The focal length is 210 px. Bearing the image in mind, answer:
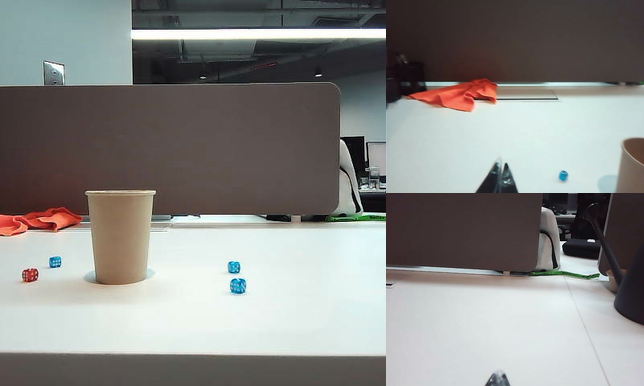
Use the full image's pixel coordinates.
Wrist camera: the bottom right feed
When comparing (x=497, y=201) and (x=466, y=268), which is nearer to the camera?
(x=497, y=201)

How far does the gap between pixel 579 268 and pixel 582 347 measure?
51.4 cm

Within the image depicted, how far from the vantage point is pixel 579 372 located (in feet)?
1.100

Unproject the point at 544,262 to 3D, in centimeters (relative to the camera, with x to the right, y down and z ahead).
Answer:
(10.4, -9.8, 76.0)

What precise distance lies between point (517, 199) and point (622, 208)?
31.2 cm

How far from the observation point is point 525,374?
32.9 cm

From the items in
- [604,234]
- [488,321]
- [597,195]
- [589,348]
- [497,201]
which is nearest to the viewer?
[589,348]

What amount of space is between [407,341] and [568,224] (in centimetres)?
361.3

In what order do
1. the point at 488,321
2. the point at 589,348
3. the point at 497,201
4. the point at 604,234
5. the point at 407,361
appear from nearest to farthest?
the point at 407,361 < the point at 589,348 < the point at 488,321 < the point at 497,201 < the point at 604,234

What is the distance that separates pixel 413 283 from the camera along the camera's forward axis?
65.1 cm

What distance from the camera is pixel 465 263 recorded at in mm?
714

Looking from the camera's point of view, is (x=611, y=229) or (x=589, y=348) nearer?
(x=589, y=348)

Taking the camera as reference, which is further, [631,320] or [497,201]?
[497,201]

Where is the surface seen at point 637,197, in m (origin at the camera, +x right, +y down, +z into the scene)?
(0.355, -0.268, 0.618)

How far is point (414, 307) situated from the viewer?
1.690 ft

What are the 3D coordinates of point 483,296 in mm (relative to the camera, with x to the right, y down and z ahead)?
(-86, 20, 579)

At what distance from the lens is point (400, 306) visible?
1.699 ft

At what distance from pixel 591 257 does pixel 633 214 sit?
37.3 cm

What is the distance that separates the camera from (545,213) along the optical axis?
2.364 feet

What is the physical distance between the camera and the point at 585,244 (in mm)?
1028

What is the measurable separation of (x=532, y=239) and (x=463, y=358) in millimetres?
440

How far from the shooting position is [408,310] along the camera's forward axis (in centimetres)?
50.0

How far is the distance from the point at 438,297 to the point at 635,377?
1.543ft
